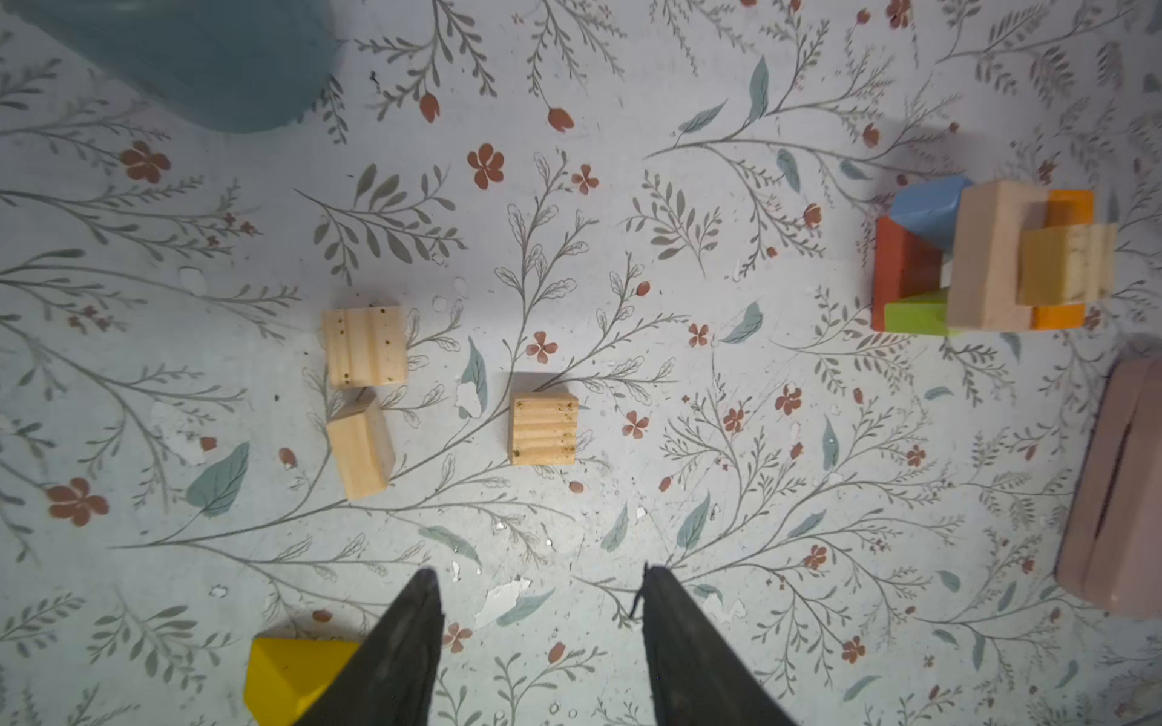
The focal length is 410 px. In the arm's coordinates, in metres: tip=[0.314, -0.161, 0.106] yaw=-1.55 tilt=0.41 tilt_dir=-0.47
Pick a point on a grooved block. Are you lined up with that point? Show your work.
Grooved block: pixel (543, 428)
Where the gripper would land: (498, 448)
Offset right in the image: about 0.018 m
Offset up in the image: about 0.013 m
Image right, in the arm's axes = (cos(yaw), sin(yaw)) = (cos(-1.55), sin(-1.55)) = (0.021, -1.000)
Image up, in the arm's axes = (-sin(yaw), cos(yaw)) = (1.000, 0.021)
Move = offset right * image right + offset up * image up = 0.018 * (0.021, -1.000) + 0.013 * (1.000, 0.021) = (0.013, -0.018) m
Goal = tip + move = (0.314, -0.161) + (0.013, -0.018) = (0.327, -0.179) m
Distance to move = sqrt(0.013^2 + (-0.018)^2) = 0.022 m
Lined up (within 0.02 m)? 0.022 >= 0.02, so no
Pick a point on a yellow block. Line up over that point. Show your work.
Yellow block: pixel (282, 673)
Where the gripper would land: (498, 448)
Offset right in the image: about -0.092 m
Offset up in the image: about -0.077 m
Image right, in the arm's axes = (cos(yaw), sin(yaw)) = (cos(-1.55), sin(-1.55)) = (0.021, -1.000)
Image up, in the arm's axes = (-sin(yaw), cos(yaw)) = (1.000, 0.021)
Move = offset right * image right + offset up * image up = -0.092 * (0.021, -1.000) + (-0.077) * (1.000, 0.021) = (-0.079, 0.090) m
Goal = tip + move = (0.314, -0.161) + (-0.079, 0.090) = (0.235, -0.071) m
Distance to move = sqrt((-0.079)^2 + 0.090^2) = 0.120 m
Lined up before moving (within 0.02 m)? 0.120 >= 0.02, so no
